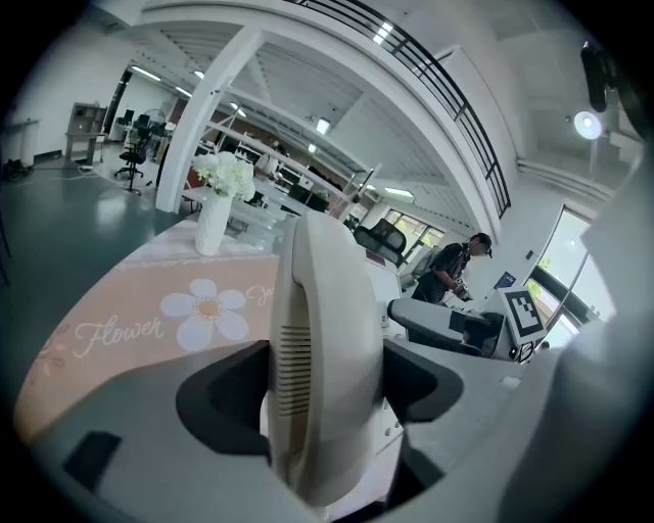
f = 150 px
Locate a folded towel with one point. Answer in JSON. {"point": null}
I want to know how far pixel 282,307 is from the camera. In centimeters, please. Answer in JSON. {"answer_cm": 9.6}
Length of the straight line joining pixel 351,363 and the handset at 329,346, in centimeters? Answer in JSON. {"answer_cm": 1.4}
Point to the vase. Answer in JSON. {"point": [213, 219]}
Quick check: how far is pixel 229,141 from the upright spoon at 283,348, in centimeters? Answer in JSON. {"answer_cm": null}
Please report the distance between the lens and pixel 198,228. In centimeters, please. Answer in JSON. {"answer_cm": 32.7}
